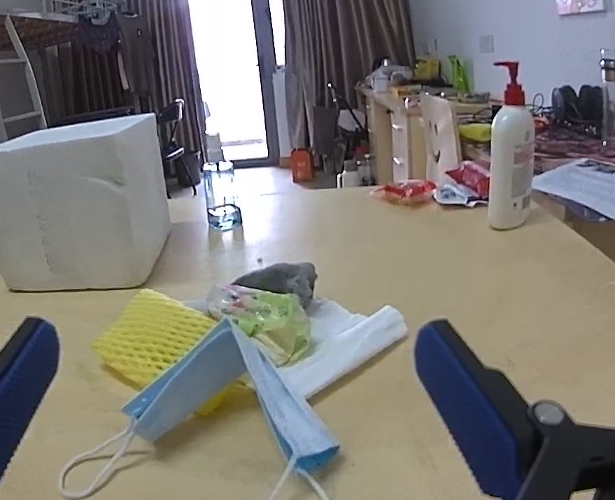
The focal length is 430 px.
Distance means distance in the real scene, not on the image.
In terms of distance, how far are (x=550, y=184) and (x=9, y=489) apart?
0.758m

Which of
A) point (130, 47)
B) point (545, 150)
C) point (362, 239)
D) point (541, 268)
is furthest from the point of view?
point (130, 47)

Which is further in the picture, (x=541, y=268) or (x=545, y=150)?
(x=545, y=150)

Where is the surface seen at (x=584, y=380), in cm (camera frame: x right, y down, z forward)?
(19.8, 9.6, 24.7)

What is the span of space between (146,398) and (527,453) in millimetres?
205

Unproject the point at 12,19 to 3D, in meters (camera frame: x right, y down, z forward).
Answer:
(-1.620, -1.270, 1.724)

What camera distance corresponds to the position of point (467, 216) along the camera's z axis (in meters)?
0.543

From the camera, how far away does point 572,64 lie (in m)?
1.180

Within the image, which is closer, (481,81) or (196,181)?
(481,81)

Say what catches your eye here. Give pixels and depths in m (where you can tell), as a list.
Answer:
- white plastic bag (358, 342): 0.298 m
- green patterned pouch (271, 317): 0.300 m
- grey cloth (281, 279): 0.341 m
- yellow foam net (148, 342)
- blue face mask (191, 382): 0.231 m
- open-topped white foam box (75, 205): 0.367 m

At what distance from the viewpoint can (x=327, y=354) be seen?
287 millimetres

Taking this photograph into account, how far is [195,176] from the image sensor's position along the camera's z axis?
11.376 ft

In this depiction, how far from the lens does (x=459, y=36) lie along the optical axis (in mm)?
2250

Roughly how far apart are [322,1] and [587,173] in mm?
3251

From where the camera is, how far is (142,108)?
3513 millimetres

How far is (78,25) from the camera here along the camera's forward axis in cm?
243.5

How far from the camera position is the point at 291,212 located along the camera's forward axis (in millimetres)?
604

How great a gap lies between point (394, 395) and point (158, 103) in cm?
387.3
